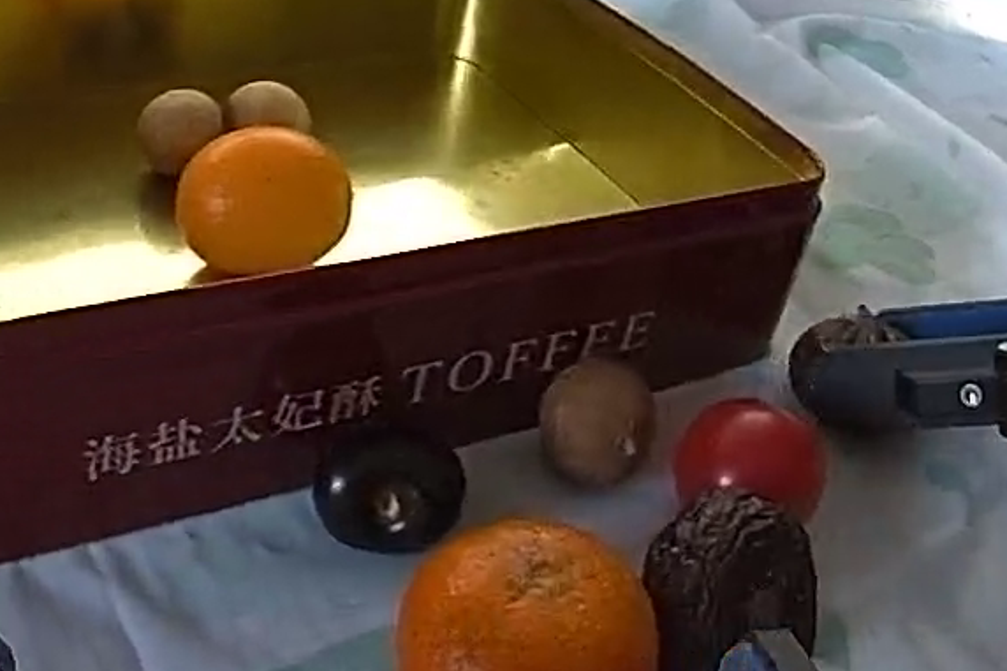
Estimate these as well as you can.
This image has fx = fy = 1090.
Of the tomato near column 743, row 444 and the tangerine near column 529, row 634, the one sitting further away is the tomato.
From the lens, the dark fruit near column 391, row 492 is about 19 cm away.
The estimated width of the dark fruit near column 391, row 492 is 3 cm.
